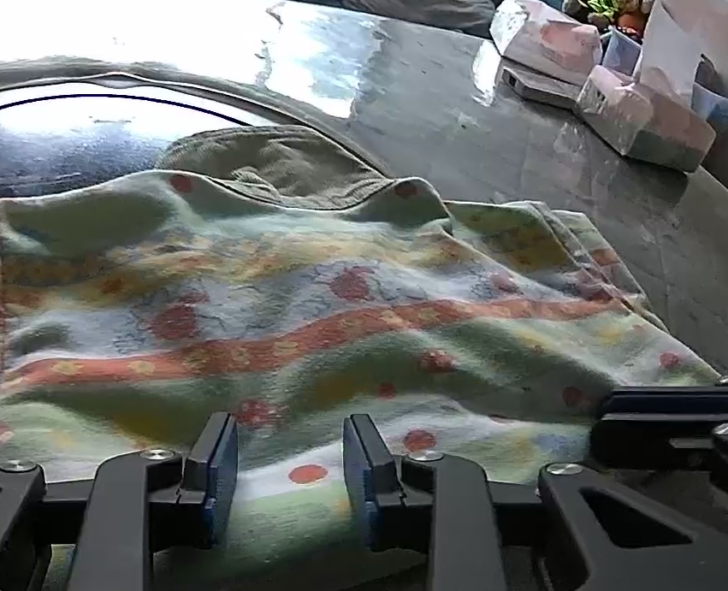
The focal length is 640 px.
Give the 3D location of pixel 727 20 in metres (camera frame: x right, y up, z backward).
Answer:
(1.237, 0.882, -1.699)

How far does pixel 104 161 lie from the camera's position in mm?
271

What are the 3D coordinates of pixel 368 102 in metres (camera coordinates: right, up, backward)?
(0.005, 0.133, -0.421)

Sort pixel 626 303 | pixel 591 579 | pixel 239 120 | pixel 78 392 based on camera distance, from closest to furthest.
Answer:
1. pixel 591 579
2. pixel 78 392
3. pixel 626 303
4. pixel 239 120

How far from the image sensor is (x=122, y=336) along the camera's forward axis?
0.178m

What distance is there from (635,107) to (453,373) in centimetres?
42.9

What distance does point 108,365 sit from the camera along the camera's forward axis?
16.6 centimetres

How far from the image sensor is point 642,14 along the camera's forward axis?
6.327 feet

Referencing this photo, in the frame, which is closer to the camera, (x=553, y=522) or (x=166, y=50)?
(x=553, y=522)

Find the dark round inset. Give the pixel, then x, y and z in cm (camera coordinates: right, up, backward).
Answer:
[10, 152], at (-16.0, 6.5, -25.1)

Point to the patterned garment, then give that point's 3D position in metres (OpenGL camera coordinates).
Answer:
[249,323], at (-0.036, -0.009, -0.195)

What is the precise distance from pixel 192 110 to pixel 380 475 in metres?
0.281

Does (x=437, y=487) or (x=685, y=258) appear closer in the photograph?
(x=437, y=487)

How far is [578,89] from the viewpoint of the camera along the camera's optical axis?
0.615 meters

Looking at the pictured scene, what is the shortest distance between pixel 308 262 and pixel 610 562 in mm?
168

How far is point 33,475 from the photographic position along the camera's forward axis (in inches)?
3.29

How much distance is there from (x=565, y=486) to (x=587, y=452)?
0.129 m

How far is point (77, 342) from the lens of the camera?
0.171 meters

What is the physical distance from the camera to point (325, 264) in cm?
22.4
